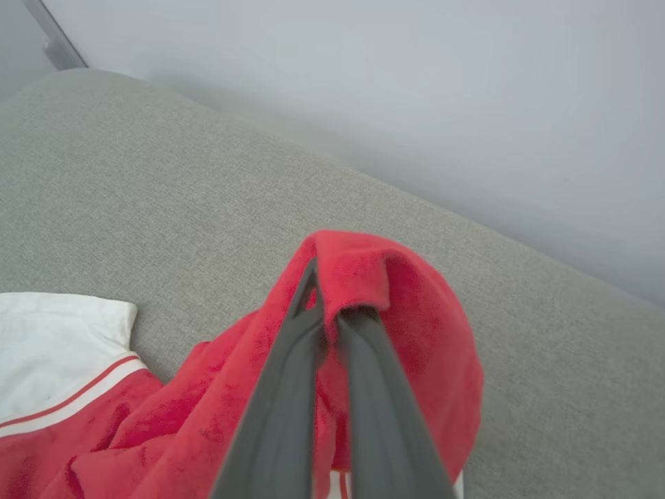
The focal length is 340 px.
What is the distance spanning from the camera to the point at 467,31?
0.965ft

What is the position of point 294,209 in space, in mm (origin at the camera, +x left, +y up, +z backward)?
(35, 36, -305)

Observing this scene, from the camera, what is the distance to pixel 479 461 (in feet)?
0.671

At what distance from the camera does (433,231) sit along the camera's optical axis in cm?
29.5

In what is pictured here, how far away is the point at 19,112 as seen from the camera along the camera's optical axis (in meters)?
0.389

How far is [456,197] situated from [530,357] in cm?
26.6

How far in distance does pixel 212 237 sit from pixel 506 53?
0.303 metres

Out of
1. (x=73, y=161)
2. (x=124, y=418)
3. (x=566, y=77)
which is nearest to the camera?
(x=124, y=418)

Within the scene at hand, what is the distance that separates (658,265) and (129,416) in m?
0.524

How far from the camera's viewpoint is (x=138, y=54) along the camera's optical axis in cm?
62.1

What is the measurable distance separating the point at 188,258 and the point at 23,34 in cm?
82.1

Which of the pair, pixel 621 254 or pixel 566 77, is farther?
pixel 621 254

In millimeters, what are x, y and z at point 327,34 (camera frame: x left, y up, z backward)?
(6, 240, -370)

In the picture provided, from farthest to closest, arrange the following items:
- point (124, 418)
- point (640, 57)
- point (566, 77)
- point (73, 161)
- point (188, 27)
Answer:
point (188, 27), point (73, 161), point (566, 77), point (640, 57), point (124, 418)

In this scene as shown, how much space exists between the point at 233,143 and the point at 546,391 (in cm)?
34.9

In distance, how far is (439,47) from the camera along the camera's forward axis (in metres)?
0.318

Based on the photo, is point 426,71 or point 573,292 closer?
point 573,292

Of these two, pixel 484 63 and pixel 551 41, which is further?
pixel 484 63

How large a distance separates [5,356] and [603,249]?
591 millimetres

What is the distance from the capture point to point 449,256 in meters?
0.280

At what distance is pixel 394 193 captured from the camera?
0.318 m

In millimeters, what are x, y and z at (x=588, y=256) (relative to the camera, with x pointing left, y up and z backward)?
(-316, -8, -412)

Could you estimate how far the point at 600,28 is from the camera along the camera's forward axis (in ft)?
0.795
